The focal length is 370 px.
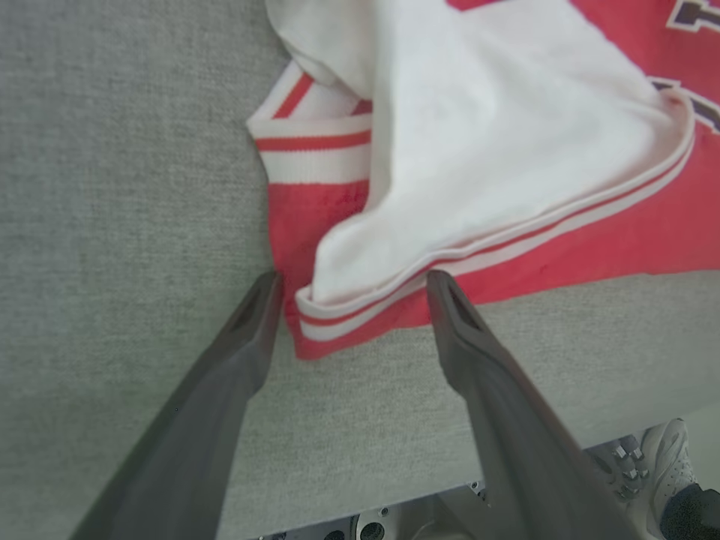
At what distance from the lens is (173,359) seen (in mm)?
103

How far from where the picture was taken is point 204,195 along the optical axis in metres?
0.095

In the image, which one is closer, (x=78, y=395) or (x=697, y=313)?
(x=78, y=395)

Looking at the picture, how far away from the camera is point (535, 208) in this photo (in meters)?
0.112

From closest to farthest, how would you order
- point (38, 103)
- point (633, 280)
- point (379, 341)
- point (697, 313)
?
1. point (38, 103)
2. point (379, 341)
3. point (633, 280)
4. point (697, 313)

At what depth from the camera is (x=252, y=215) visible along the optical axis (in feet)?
0.332

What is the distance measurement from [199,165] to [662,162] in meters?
0.148

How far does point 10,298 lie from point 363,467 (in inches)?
5.00

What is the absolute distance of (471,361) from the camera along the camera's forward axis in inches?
3.09

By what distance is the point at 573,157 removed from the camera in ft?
0.375

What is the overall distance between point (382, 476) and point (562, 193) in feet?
0.410

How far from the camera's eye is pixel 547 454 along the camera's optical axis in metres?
0.060

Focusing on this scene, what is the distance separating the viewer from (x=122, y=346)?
0.097 meters

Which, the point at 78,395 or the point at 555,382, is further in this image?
the point at 555,382

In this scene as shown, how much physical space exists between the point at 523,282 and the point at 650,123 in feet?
0.225

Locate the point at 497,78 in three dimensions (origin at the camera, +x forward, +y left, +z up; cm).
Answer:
(10.3, -3.9, 5.4)

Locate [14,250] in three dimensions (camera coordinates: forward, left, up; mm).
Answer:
(82, 84, 5)

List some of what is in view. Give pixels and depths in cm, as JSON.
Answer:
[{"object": "garment", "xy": [498, 112], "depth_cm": 10.5}]
